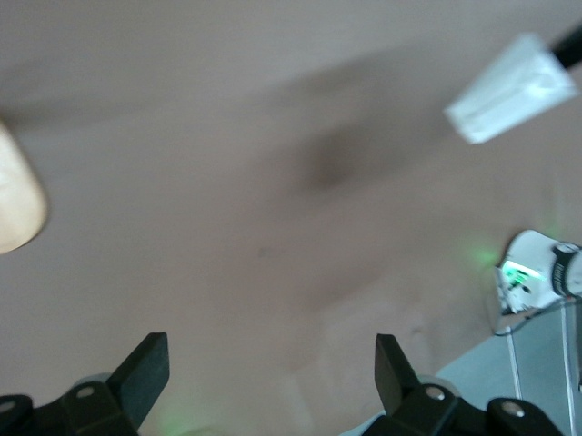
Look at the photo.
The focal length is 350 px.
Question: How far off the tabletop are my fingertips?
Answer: 48.3 cm

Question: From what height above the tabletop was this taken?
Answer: 62.5 cm

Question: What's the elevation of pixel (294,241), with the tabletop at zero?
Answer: 0.0 cm

